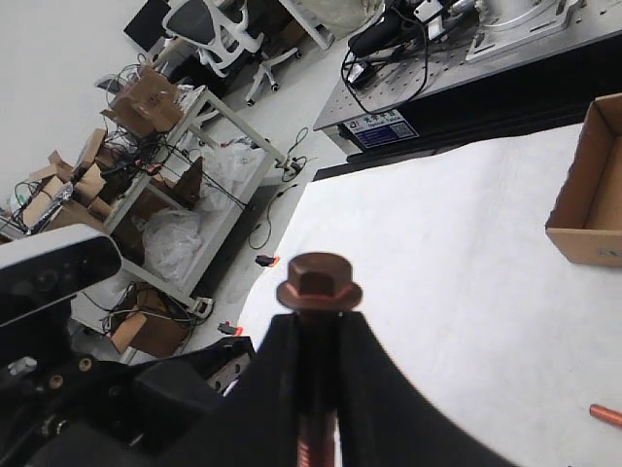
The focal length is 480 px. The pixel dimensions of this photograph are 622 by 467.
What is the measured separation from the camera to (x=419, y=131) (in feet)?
2.399

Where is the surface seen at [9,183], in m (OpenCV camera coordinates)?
(-2.067, -0.197, 3.212)

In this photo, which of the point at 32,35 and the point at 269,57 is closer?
the point at 32,35

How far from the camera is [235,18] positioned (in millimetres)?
3655

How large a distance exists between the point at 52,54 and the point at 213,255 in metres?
2.167

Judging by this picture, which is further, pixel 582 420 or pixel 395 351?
pixel 395 351

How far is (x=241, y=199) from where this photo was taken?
2500 millimetres

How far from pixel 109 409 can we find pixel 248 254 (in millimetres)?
2233

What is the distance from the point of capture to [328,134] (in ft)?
2.761

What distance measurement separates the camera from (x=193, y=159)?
9.267 feet

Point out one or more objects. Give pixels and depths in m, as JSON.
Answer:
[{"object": "copper-coloured bolt", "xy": [318, 283], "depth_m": 0.109}]

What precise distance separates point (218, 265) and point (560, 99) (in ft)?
7.152

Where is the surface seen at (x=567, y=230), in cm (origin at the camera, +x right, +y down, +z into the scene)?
(20.8, 1.4, 40.1)

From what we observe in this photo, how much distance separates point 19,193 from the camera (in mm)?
2492

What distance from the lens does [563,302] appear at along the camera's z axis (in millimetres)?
417

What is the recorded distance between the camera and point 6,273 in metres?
0.161

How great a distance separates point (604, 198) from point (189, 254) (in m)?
2.184

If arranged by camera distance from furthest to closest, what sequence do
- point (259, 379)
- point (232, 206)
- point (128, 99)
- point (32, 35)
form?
point (32, 35) > point (232, 206) > point (128, 99) > point (259, 379)
